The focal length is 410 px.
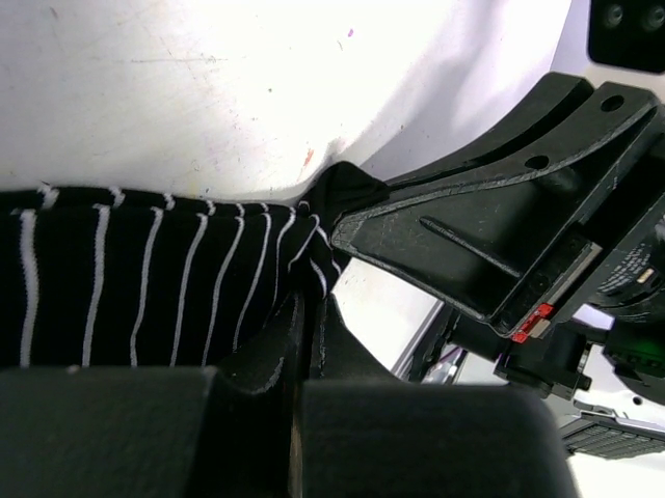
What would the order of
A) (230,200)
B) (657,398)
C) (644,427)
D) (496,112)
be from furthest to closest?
1. (644,427)
2. (496,112)
3. (657,398)
4. (230,200)

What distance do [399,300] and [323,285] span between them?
166 mm

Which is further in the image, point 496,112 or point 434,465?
point 496,112

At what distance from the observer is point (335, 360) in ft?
0.27

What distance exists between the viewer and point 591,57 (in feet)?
0.63

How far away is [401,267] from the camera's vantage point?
15.9 centimetres

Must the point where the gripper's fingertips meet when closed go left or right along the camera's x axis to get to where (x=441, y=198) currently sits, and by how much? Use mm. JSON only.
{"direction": "right", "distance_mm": 46}

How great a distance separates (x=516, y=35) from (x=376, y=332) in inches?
9.53

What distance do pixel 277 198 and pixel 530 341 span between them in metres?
0.39

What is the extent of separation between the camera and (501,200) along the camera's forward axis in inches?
6.01

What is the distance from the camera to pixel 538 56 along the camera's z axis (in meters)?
0.40

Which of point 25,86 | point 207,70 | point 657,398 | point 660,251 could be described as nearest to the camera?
point 25,86

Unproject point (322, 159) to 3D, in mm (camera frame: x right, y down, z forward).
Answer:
(-3, -32, 142)

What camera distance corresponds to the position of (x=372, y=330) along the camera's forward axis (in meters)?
0.27

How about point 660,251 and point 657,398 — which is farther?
point 657,398

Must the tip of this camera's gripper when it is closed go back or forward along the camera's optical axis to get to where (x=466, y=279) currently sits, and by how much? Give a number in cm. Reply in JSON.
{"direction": "forward", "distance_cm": 2.0}

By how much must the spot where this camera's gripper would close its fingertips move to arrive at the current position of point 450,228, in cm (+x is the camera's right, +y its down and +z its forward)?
(5.1, -2.6, 0.6)

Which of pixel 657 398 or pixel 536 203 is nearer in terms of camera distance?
pixel 536 203

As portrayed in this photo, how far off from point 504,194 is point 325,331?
0.09m

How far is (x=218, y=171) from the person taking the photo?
0.10 meters

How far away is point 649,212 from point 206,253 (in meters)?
0.15

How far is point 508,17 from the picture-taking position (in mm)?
264

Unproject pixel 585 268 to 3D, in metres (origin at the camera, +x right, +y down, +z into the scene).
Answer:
(0.098, 0.006, 0.155)

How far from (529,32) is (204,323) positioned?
350mm

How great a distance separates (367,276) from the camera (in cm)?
22.3

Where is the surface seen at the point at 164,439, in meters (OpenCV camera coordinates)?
(-0.012, 0.014, 0.030)

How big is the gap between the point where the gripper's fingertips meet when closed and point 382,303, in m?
0.12
